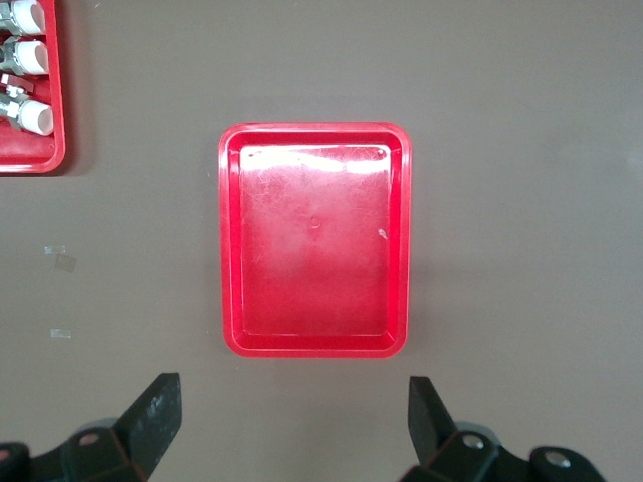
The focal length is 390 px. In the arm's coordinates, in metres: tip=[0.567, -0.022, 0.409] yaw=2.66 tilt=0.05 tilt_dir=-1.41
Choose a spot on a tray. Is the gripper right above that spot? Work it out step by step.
Tray: pixel (315, 195)
Going straight down, the gripper lands at: (322, 260)
Gap right in the image ≈ -0.007 m
Gap up in the image ≈ 0.096 m
Image right, in the arm's axes = (cos(yaw), sin(yaw)) = (cos(2.66), sin(2.66)) = (-0.886, 0.463)
Image up, in the arm's axes = (-sin(yaw), cos(yaw)) = (-0.463, -0.886)
Move = gap right · image right + gap up · image up = -0.007 · (-0.886, 0.463) + 0.096 · (-0.463, -0.886) = (-0.038, -0.088) m
Goal = tip + move = (0.567, -0.022) + (-0.038, -0.088) = (0.529, -0.110) m
Distance to move = √((-0.038)² + (-0.088)²) = 0.096 m
Lined up (within 0.02 m)? 0.096 ≥ 0.02, so no
